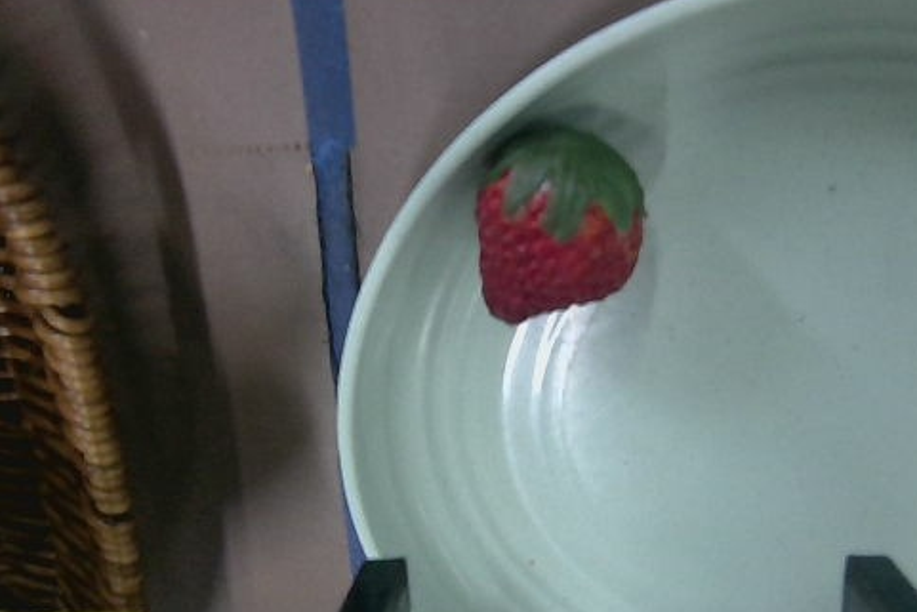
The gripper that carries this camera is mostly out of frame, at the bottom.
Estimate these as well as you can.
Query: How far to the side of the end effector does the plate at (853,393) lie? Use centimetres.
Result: Right 4.9 cm.
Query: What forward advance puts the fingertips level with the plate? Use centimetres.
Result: 3.8 cm.
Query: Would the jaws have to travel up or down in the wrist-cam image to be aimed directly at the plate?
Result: Up.
